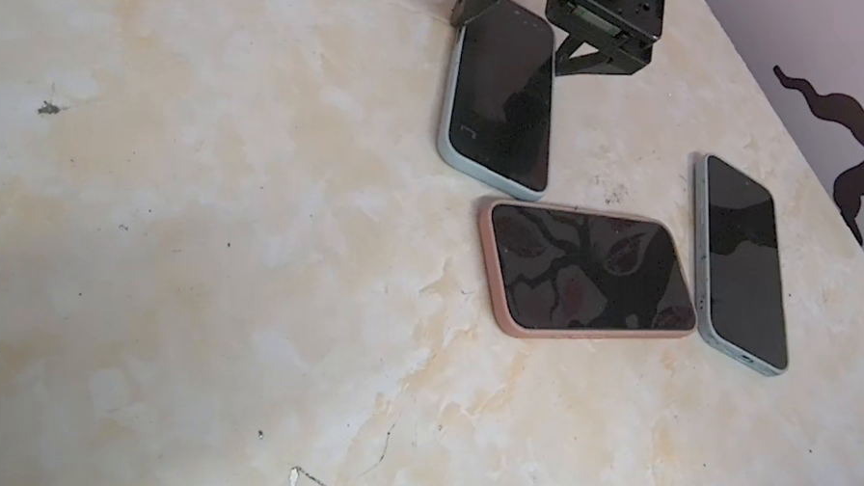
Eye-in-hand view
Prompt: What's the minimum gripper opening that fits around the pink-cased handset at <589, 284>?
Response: My estimate is 7.6cm.

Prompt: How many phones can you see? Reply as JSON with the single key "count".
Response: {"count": 3}

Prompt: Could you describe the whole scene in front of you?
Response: I'm looking at a cream, marble-patterned surface with some small dark marks on it. Phones with dark screens lie on its right-hand side, in pale and pinkish cases, with black mechanical parts at the top edge. Beyond the surface on the right is a pale wall with a dark, wavy design.

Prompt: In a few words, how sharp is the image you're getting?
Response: Slightly soft, but objects are clear.

